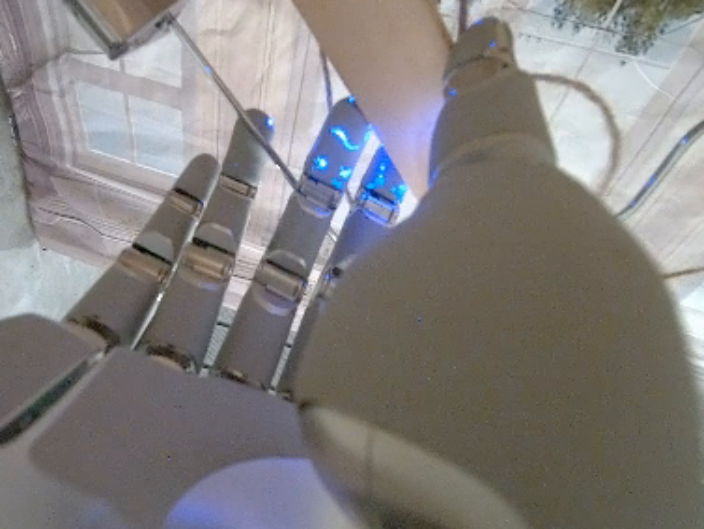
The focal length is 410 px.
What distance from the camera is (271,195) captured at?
638mm

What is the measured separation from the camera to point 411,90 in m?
0.128

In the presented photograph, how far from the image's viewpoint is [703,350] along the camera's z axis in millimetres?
709

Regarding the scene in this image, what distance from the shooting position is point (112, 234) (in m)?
0.725

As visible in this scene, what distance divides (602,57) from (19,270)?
3.294ft

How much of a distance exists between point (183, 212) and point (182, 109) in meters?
0.518

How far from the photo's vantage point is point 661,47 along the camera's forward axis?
1.616ft

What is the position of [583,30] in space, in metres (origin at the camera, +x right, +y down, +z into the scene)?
(0.226, -0.218, 0.487)

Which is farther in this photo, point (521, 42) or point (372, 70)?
point (521, 42)

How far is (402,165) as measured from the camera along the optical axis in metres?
0.144

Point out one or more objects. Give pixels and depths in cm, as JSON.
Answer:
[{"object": "pale bar", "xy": [346, 2], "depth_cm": 11.5}]

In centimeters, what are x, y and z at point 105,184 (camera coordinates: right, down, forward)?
(-43.1, -13.1, 66.0)

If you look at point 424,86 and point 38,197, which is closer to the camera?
point 424,86

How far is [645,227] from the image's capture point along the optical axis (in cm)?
60.4

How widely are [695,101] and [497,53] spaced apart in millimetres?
527

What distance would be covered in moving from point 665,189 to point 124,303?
2.091 ft

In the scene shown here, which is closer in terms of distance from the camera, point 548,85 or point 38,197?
point 548,85

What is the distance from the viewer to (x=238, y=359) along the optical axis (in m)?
0.109
